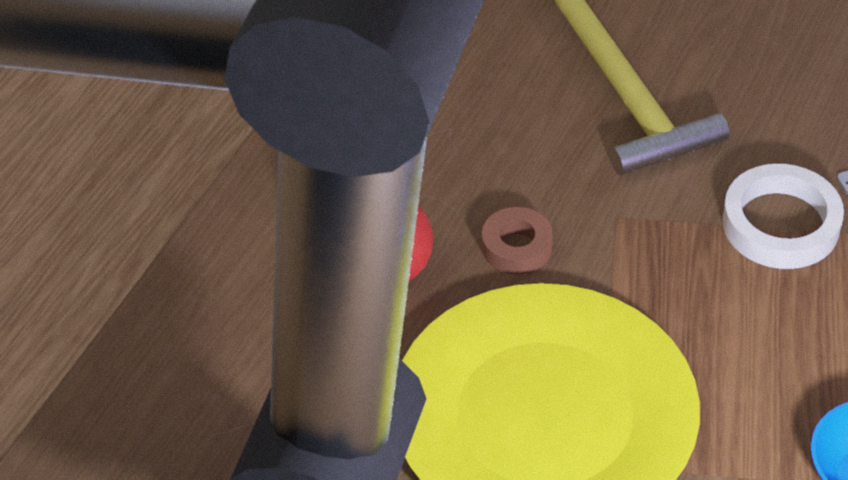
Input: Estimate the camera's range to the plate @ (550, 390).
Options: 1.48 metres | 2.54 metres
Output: 1.48 metres
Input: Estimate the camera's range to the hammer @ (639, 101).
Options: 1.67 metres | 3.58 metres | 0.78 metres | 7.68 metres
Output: 1.67 metres
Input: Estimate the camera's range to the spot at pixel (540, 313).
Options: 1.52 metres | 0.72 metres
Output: 1.52 metres
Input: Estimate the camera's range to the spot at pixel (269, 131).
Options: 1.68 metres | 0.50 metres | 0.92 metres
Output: 0.92 metres
